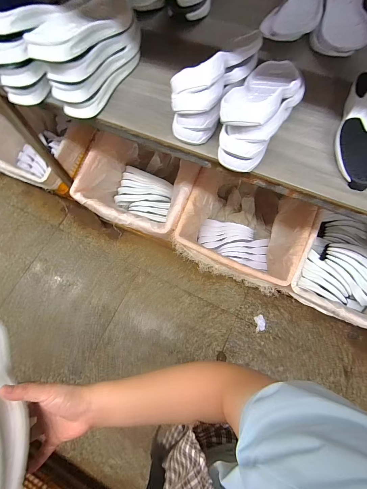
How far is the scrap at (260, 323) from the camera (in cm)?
129.2
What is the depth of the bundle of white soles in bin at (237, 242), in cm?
118.5
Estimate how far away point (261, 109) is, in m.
0.418
